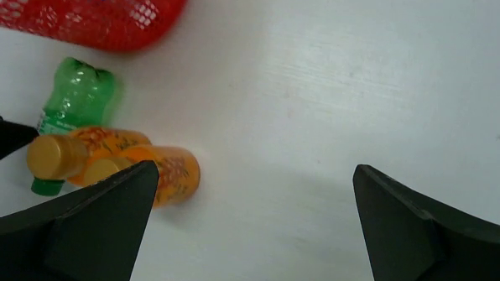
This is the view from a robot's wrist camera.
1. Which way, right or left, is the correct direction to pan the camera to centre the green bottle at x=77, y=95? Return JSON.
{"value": "left"}
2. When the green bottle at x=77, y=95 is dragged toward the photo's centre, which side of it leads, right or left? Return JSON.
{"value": "right"}
